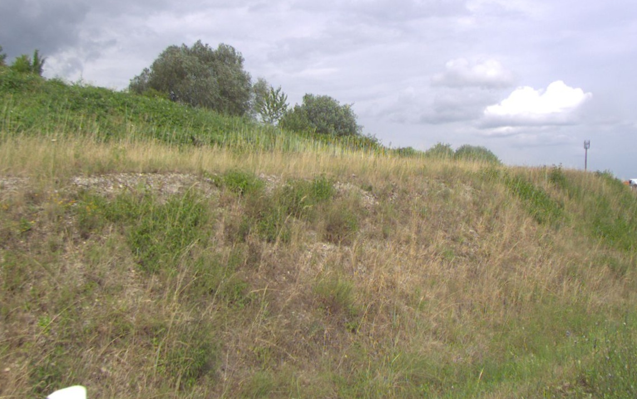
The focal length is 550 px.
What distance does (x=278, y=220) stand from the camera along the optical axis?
7.89 meters

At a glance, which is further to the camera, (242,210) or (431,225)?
(431,225)

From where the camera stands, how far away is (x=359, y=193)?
9770 millimetres

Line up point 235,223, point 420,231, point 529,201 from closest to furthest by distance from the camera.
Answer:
point 235,223 < point 420,231 < point 529,201

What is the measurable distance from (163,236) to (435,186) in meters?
7.55

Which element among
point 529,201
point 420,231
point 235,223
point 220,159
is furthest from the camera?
point 529,201

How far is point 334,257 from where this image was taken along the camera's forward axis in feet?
25.1

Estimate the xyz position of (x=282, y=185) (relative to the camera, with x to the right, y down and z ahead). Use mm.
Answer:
(-565, -209, 8772)

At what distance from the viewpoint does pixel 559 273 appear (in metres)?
10.8

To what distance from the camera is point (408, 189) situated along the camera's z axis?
11.4 meters

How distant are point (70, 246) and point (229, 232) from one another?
2.04 meters

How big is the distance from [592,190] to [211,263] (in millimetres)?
18837

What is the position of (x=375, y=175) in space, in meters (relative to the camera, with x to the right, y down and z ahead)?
(1.19, -0.47, 11.53)

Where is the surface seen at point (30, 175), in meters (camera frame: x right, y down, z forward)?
(-3.43, -0.27, 6.55)

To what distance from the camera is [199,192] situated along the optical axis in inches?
281

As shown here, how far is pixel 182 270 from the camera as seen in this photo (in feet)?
20.6

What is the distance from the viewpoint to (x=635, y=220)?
19133 millimetres

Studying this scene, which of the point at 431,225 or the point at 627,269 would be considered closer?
the point at 431,225

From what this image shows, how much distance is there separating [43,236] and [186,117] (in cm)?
2001

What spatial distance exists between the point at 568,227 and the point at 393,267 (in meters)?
7.80

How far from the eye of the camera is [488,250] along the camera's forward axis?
10.5 metres

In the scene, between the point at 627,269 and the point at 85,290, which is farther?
the point at 627,269

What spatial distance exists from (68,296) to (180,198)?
2250 millimetres
